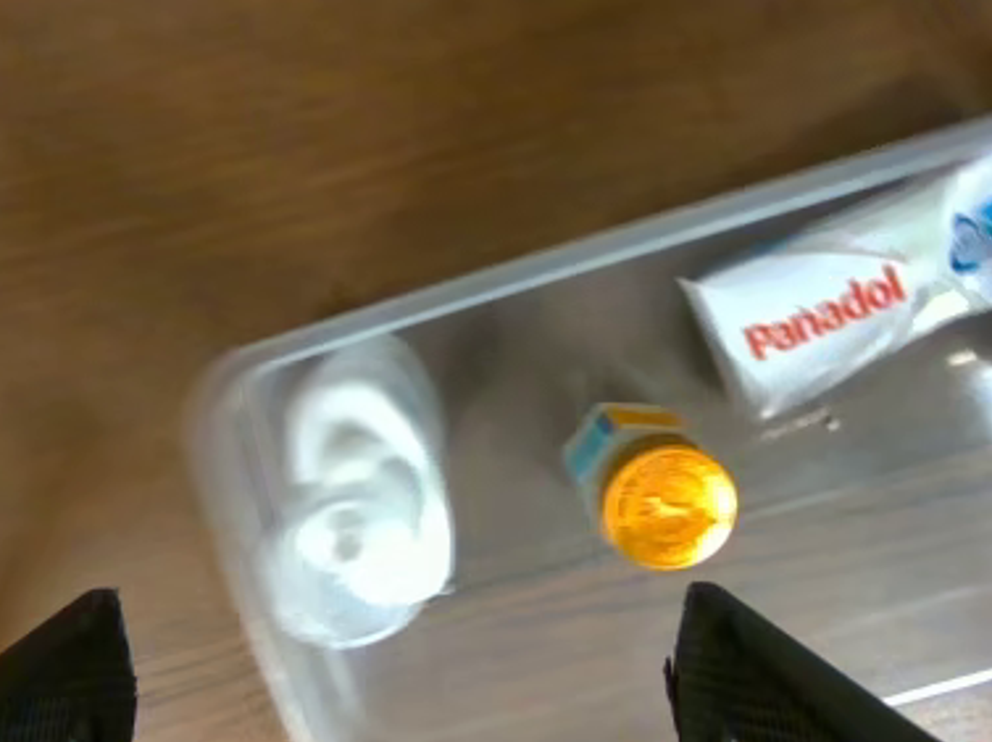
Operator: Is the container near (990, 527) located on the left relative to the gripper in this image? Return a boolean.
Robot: False
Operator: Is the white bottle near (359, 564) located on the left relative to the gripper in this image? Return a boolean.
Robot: True
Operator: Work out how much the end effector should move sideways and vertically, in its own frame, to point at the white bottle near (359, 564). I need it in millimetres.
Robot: 11 millimetres left; 58 millimetres down
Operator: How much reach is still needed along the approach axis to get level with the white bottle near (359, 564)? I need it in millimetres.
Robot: Around 77 millimetres
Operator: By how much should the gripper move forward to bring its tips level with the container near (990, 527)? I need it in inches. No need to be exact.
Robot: Around 7 inches
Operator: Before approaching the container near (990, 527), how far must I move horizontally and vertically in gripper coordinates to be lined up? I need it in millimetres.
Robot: 211 millimetres right; 127 millimetres down
